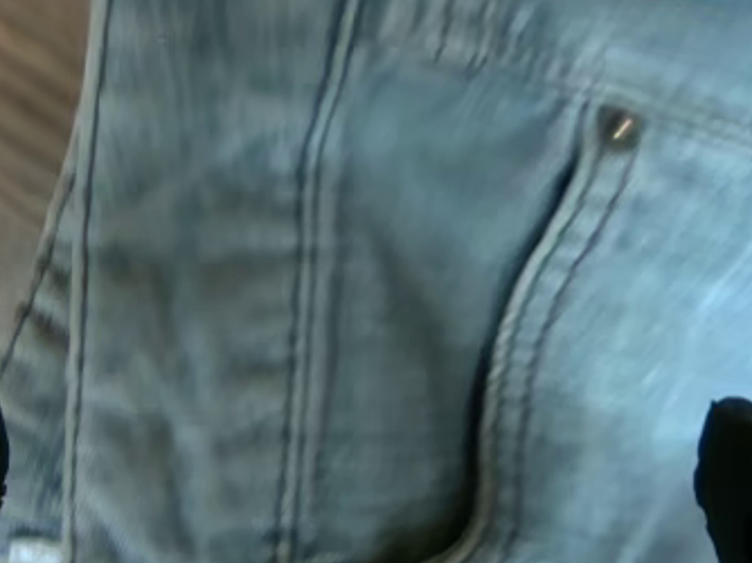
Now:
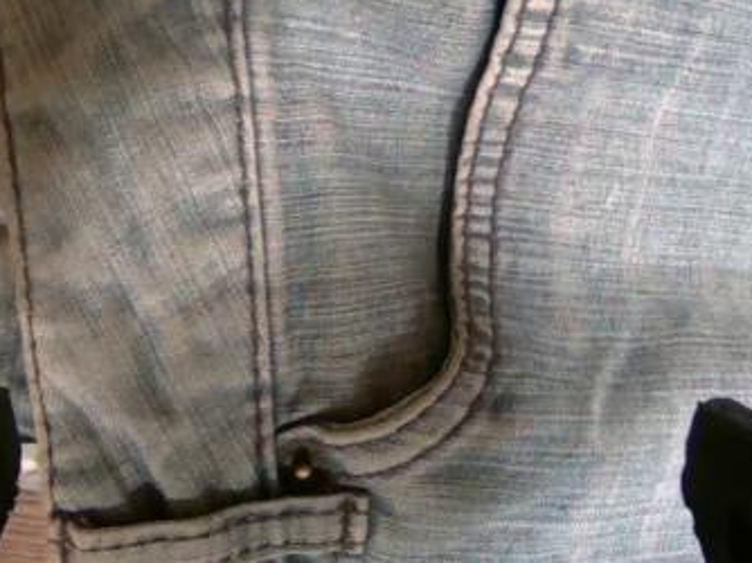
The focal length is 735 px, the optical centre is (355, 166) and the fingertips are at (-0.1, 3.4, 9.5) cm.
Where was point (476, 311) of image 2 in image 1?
[500, 481]
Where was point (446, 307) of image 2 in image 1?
[472, 472]
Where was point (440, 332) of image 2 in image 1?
[463, 497]
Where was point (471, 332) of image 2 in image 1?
[494, 502]
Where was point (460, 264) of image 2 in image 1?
[490, 429]
